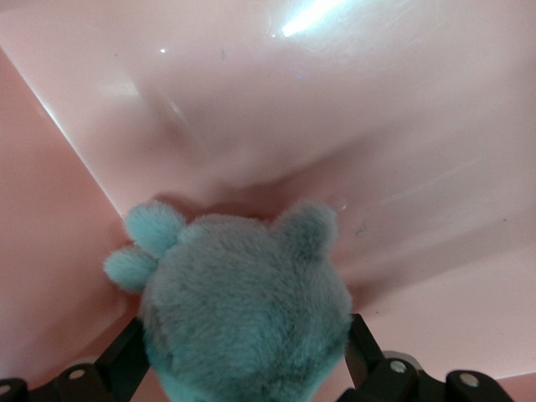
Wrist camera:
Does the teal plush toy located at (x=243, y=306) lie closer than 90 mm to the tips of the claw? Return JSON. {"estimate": true}
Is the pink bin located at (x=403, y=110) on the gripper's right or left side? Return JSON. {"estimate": "right"}
